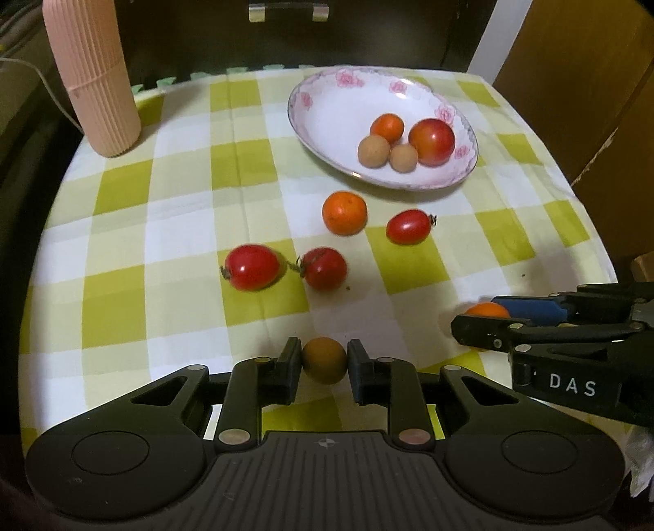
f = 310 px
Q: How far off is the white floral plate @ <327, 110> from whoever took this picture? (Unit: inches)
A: 10.8
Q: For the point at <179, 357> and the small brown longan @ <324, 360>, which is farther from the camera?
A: point at <179, 357>
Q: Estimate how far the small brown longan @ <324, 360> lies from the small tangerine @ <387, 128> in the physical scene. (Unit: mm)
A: 206
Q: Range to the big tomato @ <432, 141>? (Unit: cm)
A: 23.5
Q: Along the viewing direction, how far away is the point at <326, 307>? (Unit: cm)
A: 20.1
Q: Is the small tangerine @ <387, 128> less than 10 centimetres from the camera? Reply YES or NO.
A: NO
